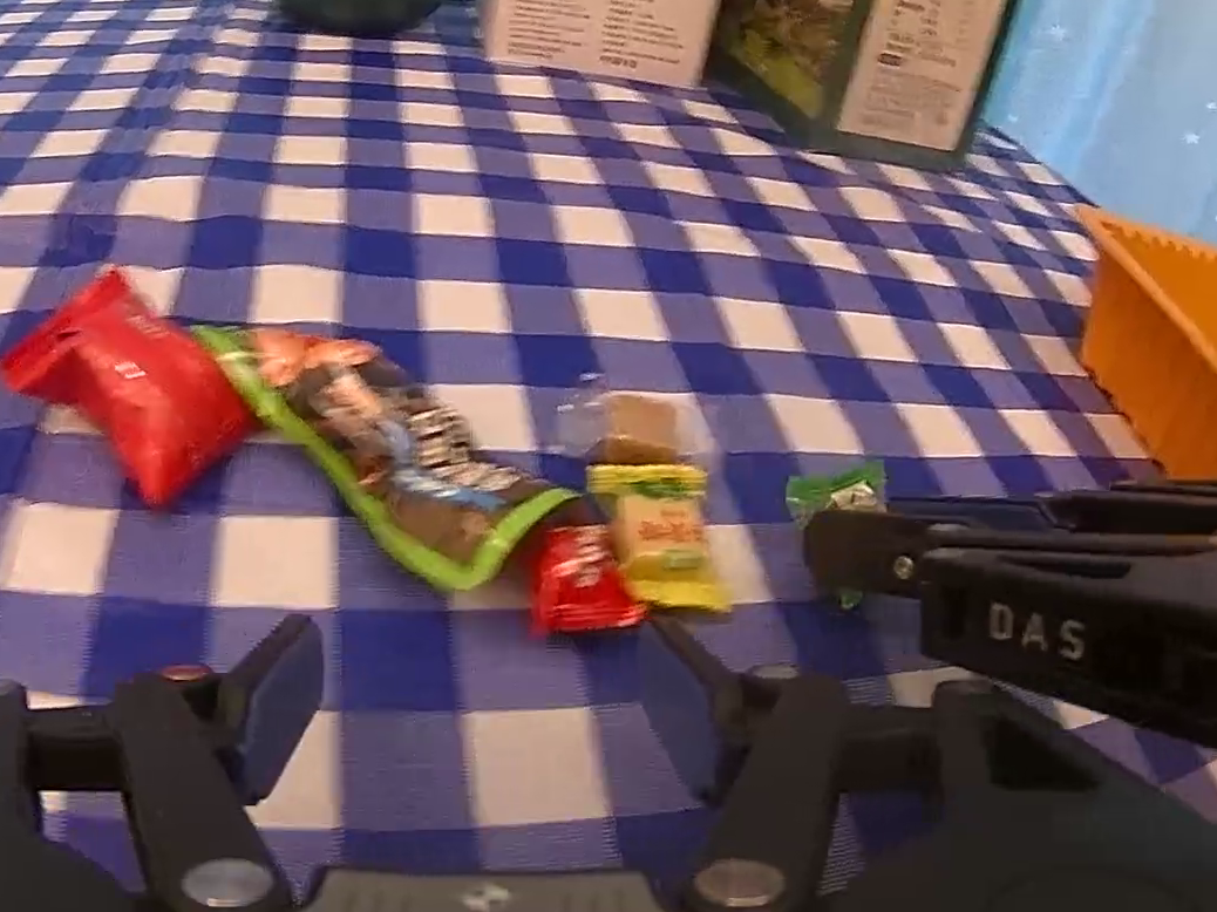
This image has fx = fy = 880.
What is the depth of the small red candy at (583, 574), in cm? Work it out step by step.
True span ~ 2.5 cm
Endpoints: (577, 525), (591, 632)
Span in the image = sqrt((591 - 577)**2 + (632 - 525)**2) = 108 px
Depth = focal length * true span / span in the image = 880 * 2.5 / 108 = 20.4 cm
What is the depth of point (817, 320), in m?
0.326
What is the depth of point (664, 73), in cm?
50.4
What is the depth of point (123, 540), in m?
0.202
